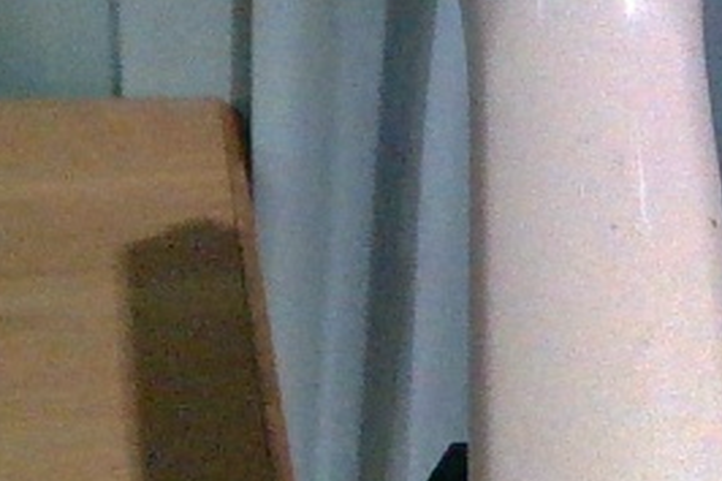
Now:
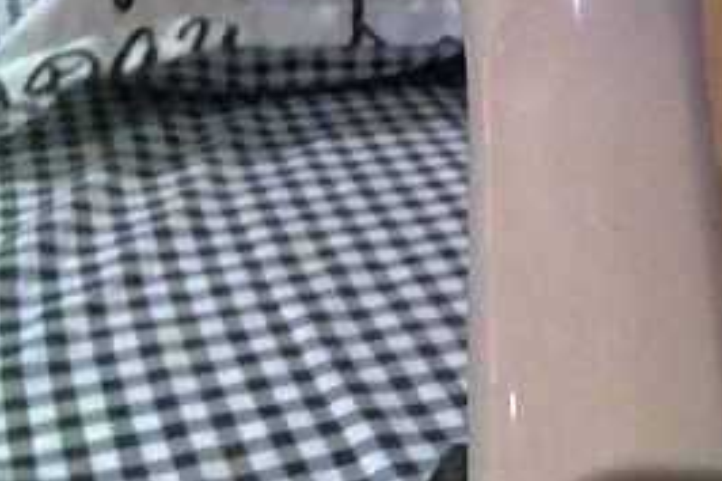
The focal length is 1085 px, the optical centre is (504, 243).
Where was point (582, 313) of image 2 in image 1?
moved
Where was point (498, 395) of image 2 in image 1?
moved
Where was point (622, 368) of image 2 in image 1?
moved
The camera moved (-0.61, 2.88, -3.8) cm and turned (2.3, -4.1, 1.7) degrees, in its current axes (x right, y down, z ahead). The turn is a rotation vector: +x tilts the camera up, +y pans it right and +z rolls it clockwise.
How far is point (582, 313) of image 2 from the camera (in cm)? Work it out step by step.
In image 1: it moved, so can't triangulate
Depth by eye ≈ 8.5 cm
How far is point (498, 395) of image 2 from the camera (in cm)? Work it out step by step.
In image 1: it moved, so can't triangulate
Depth by eye ≈ 8.4 cm
